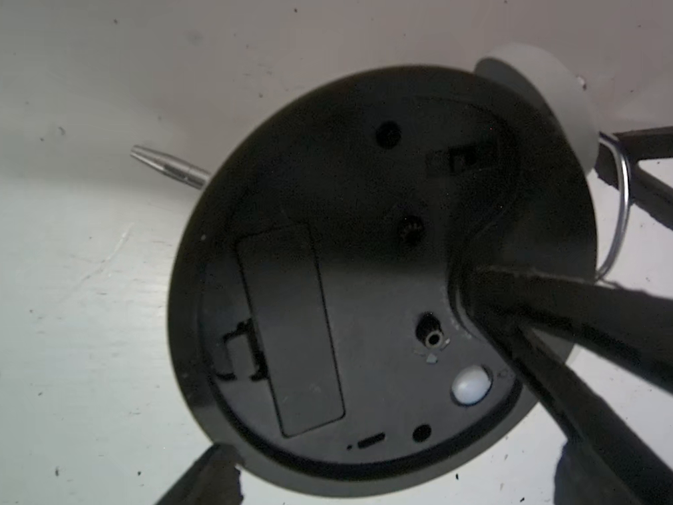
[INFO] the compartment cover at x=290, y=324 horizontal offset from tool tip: 3 centimeters to the left.
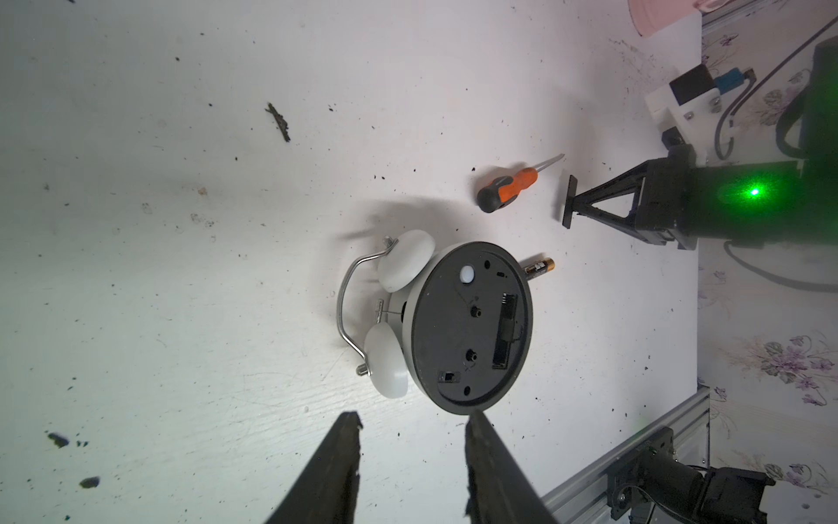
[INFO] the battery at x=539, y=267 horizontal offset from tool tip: 13 centimeters to the right.
